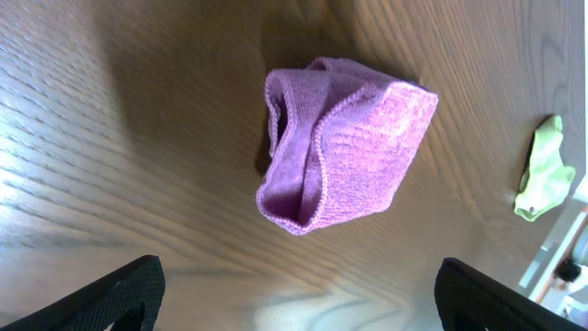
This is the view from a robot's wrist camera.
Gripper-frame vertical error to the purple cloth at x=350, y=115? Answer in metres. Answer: 0.02 up
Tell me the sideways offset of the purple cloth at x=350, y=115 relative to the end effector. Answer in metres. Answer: 0.03 right
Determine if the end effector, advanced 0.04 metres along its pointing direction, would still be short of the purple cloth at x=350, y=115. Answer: yes
